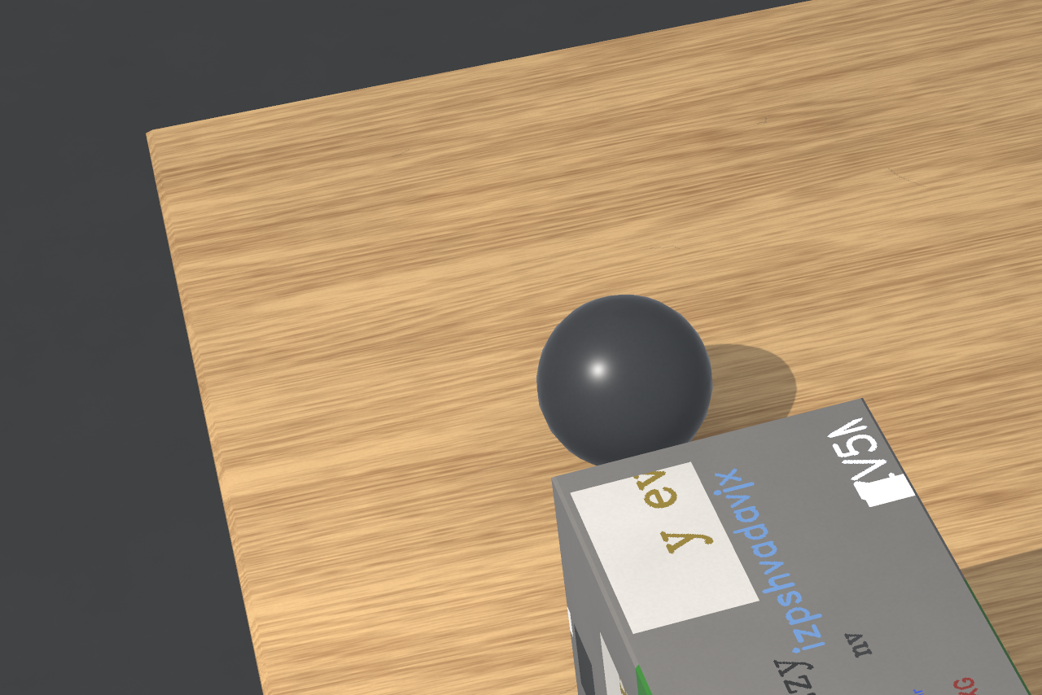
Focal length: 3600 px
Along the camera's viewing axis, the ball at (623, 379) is 85 cm out.
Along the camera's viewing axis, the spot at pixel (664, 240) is 95 cm out.
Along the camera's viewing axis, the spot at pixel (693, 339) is 87 cm out.
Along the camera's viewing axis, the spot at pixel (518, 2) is 244 cm out.
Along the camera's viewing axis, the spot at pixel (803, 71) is 101 cm out.
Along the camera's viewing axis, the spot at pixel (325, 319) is 94 cm out.
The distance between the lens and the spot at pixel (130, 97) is 240 cm.
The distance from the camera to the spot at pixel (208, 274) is 96 cm.
